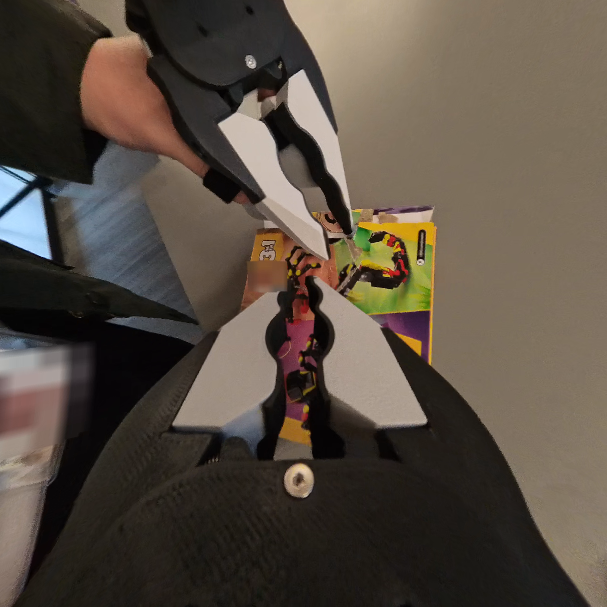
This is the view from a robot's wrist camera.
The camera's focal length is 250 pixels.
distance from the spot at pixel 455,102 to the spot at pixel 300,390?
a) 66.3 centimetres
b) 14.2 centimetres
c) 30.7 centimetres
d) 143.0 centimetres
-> c
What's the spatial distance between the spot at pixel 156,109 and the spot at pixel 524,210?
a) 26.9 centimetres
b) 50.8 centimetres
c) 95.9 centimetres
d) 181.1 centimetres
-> a
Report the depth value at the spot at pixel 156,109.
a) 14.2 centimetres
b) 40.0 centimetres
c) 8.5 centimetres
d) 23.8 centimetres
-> a
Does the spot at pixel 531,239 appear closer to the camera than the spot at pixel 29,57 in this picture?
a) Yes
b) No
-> b
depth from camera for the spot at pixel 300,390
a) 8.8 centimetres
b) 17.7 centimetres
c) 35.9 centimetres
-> b
